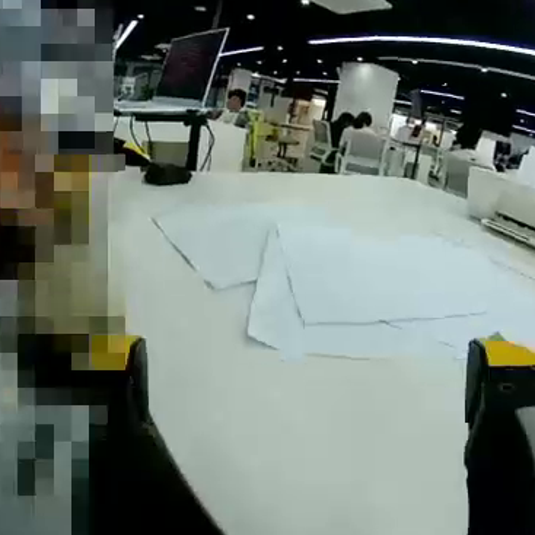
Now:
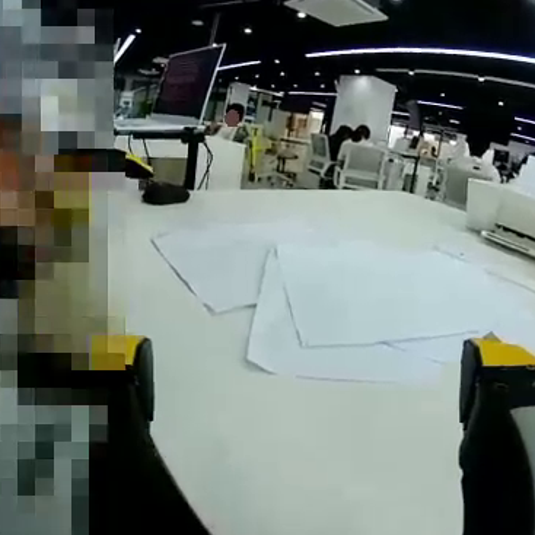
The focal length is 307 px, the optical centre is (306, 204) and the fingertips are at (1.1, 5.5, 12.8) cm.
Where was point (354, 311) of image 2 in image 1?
[355, 291]
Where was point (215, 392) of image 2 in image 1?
[214, 368]
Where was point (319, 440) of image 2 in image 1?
[320, 418]
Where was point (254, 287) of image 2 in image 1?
[255, 265]
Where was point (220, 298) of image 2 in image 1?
[222, 274]
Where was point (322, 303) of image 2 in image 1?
[323, 282]
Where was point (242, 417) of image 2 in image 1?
[242, 393]
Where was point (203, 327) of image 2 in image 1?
[204, 303]
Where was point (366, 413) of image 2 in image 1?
[367, 391]
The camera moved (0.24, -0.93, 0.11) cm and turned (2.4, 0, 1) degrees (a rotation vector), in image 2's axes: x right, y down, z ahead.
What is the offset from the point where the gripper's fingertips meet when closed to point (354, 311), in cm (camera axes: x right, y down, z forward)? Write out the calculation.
In image 1: (355, 291)
Lens distortion: small
Without the rotation = (355, 291) rotated by (-2.4, 0, -1) degrees = (357, 304)
Parallax in y = 304 − 311 = -7 px, too small to triangulate
Depth ≈ 31.8 cm
Right of the camera ≈ 5.2 cm
Down from the camera ≈ 11.6 cm
From the fingertips = (right, down, depth) − fingertips = (5.2, 11.6, 31.8) − (1.1, 5.5, 12.8) = (4.1, 6.1, 19.0) cm
Between the fingers? no
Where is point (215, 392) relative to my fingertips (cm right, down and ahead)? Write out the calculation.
In image 1: (214, 368)
Lens distortion: too large to triangulate
Depth ≈ 17.8 cm
Right of the camera ≈ -6.4 cm
Down from the camera ≈ 13.1 cm
From the fingertips = (right, down, depth) − fingertips = (-6.4, 13.1, 17.8) − (1.1, 5.5, 12.8) = (-7.5, 7.6, 5.0) cm
Between the fingers? no
